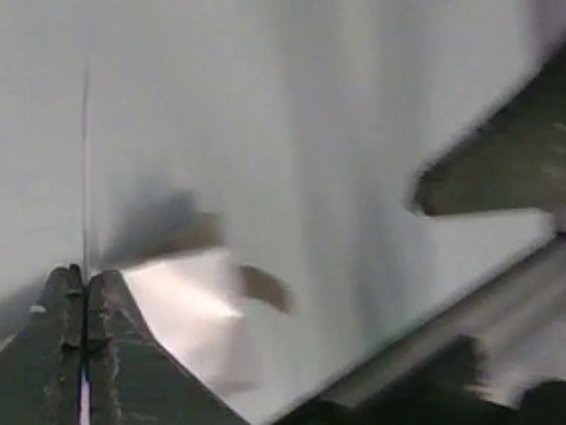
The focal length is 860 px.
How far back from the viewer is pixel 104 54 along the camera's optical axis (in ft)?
1.375

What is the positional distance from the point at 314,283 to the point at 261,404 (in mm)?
86

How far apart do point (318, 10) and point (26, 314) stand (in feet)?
0.909

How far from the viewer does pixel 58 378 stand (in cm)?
9.3

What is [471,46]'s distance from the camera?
699 millimetres

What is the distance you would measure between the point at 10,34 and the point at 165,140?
0.109 meters

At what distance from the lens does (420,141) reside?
0.651 meters

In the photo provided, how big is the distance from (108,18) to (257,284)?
0.184 m

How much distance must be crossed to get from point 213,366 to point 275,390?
0.224 feet

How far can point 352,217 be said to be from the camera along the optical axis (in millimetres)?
591

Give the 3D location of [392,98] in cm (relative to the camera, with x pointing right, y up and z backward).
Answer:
(7.1, 8.0, -62.0)

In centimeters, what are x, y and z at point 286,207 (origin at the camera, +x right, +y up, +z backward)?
(0.0, 0.3, -53.6)

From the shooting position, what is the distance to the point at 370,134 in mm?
602

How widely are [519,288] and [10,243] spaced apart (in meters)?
0.512

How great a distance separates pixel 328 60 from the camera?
0.562 metres

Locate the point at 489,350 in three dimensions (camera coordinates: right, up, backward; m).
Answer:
(0.159, -0.110, -0.740)

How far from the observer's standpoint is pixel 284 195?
536mm

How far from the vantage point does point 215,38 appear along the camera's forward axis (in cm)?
48.0
